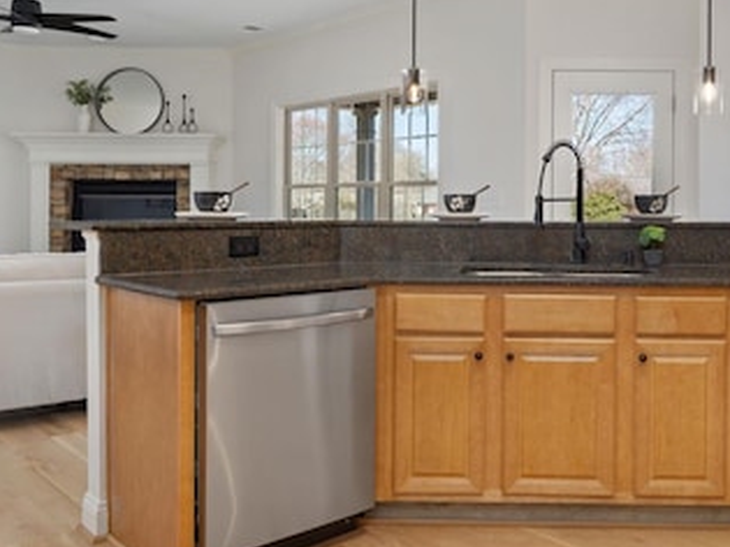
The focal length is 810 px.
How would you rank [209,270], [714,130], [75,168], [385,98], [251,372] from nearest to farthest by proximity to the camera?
[251,372]
[209,270]
[714,130]
[385,98]
[75,168]

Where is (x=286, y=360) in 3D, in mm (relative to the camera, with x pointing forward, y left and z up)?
(2741, 242, -276)

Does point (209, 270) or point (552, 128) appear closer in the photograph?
point (209, 270)

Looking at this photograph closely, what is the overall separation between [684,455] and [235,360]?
62.9 inches

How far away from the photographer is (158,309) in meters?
2.69

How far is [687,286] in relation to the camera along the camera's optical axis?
2.77 meters

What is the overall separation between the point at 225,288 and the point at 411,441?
0.91 meters

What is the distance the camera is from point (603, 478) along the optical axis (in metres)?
2.90

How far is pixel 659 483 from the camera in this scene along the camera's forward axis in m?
2.86

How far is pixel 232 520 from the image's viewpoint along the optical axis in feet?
8.84

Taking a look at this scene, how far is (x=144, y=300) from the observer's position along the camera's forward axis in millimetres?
2784

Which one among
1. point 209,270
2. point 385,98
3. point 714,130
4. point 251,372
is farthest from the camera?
point 385,98

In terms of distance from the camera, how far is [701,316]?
2.78 metres

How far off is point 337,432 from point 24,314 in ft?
8.10

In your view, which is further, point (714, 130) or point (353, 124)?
point (353, 124)

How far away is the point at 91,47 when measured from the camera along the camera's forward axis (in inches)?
339

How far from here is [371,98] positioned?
692 cm

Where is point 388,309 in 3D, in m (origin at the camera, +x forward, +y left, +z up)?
(3.00, -0.09, -0.13)

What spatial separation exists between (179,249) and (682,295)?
1871 mm

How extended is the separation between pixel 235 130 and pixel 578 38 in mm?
4427

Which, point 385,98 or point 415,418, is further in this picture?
point 385,98

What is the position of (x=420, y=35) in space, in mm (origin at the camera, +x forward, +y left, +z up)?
(6118, -430, 1820)

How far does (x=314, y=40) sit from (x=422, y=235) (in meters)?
4.38
